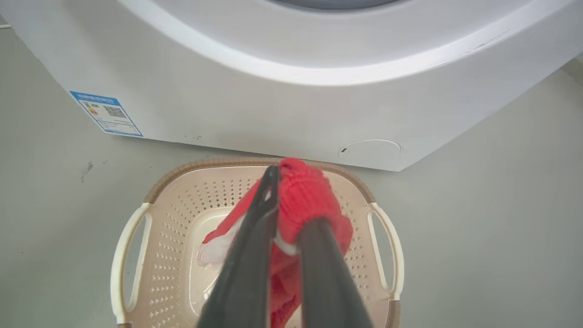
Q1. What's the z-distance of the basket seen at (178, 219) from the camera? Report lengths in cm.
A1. 33.2 cm

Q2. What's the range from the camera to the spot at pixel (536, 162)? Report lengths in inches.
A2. 24.8 in

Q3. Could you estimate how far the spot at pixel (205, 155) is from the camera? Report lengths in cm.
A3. 45.4 cm

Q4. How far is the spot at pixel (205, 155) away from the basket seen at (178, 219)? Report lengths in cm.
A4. 15.5 cm

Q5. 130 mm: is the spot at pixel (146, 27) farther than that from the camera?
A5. Yep

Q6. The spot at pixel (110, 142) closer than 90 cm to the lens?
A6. Yep

